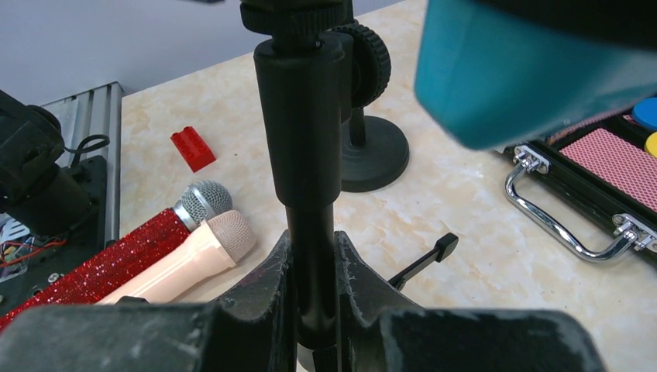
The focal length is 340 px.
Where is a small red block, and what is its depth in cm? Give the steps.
Position in the image: (192, 147)
Opposite edges: (181, 155), (203, 140)
Apparent span = sqrt((203 - 181)^2 + (155 - 140)^2) = 27 px
Actual span: about 3.1 cm
Distance from the camera = focal length * actual span / apparent span = 340 * 3.1 / 27 = 39.0 cm
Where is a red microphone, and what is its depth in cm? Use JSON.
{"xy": [85, 286], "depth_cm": 28.2}
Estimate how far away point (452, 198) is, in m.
0.329
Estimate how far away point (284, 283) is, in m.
0.086
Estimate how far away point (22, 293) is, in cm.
31.9
